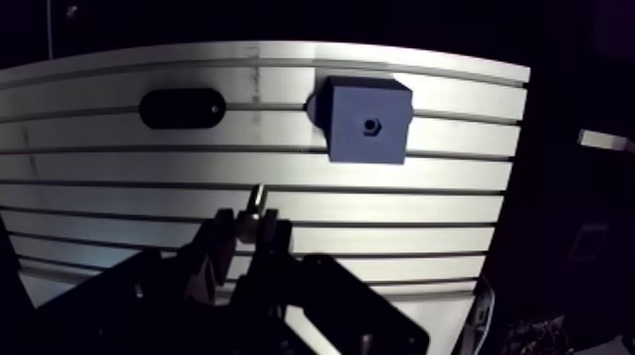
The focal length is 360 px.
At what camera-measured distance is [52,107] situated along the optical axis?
1.238ft

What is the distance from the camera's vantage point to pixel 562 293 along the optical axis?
1.872m

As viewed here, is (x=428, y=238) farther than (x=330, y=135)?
Yes

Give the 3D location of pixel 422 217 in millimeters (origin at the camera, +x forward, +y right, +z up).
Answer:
(460, 143, -40)

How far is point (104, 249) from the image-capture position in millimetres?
470

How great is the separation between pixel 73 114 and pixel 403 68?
41.4 centimetres

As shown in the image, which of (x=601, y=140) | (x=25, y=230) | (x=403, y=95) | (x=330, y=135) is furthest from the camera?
(x=601, y=140)

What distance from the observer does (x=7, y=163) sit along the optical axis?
408 mm

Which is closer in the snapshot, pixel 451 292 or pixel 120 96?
pixel 120 96

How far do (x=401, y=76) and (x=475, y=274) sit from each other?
1.063ft

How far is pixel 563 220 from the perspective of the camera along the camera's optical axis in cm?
164.0

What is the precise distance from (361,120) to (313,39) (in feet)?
0.376

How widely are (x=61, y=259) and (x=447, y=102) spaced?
24.25 inches

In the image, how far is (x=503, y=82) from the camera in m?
0.388

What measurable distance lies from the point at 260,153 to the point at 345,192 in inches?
4.46

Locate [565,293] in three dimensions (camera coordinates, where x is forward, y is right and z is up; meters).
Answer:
(1.873, 1.646, -0.693)

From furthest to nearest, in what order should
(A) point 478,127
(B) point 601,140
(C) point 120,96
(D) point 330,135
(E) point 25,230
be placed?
(B) point 601,140
(E) point 25,230
(A) point 478,127
(C) point 120,96
(D) point 330,135

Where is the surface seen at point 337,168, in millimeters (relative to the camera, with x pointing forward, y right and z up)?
(427, 28, 22)

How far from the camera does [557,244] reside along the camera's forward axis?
1703 mm

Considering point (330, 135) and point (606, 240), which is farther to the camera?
point (606, 240)

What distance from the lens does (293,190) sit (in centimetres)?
44.1

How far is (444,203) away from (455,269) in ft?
0.395

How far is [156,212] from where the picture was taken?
0.447 metres
